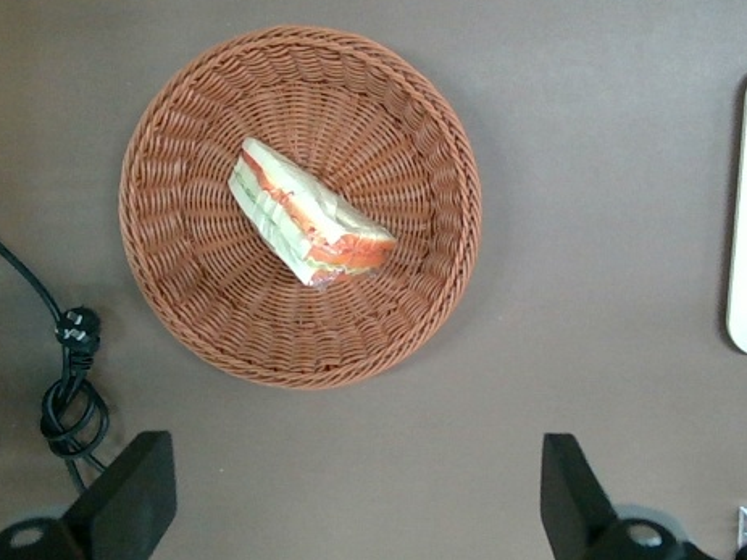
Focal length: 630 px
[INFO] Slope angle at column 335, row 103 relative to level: 4°
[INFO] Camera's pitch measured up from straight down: 12°
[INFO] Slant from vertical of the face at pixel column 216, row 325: 34°
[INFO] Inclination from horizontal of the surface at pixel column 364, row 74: 62°
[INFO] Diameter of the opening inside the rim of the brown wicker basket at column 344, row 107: 272 mm
